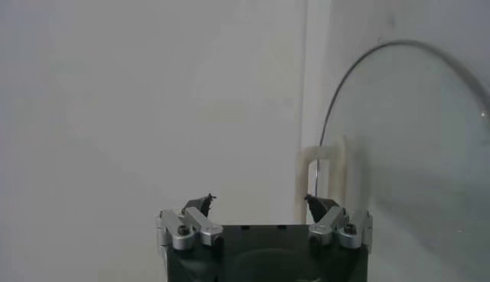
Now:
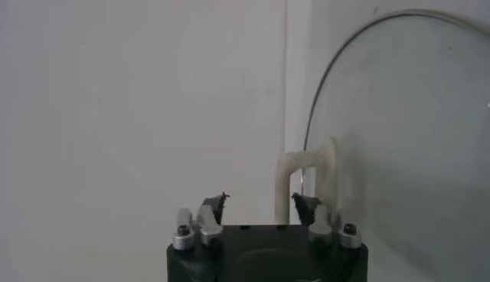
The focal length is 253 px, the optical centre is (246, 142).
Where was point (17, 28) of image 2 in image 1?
[81, 42]
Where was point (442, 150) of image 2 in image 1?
[424, 141]
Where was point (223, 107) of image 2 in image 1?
[248, 113]
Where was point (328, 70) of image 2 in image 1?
[342, 82]
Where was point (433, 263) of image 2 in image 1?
[417, 225]
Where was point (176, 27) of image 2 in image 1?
[210, 42]
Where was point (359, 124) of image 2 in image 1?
[367, 126]
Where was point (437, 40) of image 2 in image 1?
[422, 63]
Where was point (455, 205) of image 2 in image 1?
[432, 180]
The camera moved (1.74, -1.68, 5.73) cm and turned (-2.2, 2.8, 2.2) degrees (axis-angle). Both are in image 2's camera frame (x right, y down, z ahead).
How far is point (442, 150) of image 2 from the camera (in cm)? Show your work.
Same point in image 1: (424, 141)
Lens distortion: small
Corrected for the turn = (424, 141) rotated by (2.2, -2.8, -2.2) degrees = (406, 125)
Disparity in x = 406 - 442 = -36 px
Pixels from centre = 406 - 246 = 160 px
Depth = (focal length × move right - pixels from centre × move ahead) / disparity = (253 × 1.74 - 160 × 5.73) / (-36) = (440.22 - 916.8) / (-36) = -476.58 / (-36) = 13.2 cm
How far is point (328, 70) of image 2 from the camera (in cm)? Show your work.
Same point in image 1: (342, 82)
Lens distortion: small
Corrected for the turn = (342, 82) rotated by (2.2, -2.8, -2.2) degrees = (326, 69)
Disparity in x = 326 - 328 = -2 px, too small to triangulate
Estimated depth ≈ 27.6 cm
